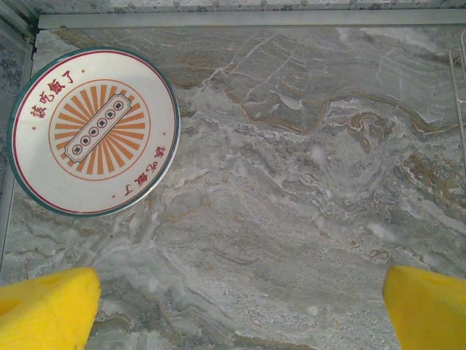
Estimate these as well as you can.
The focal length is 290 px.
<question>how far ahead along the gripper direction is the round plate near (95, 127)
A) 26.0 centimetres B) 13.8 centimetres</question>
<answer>A</answer>
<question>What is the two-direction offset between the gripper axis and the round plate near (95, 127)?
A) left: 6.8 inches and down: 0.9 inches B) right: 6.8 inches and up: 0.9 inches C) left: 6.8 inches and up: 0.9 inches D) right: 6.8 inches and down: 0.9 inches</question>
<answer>A</answer>
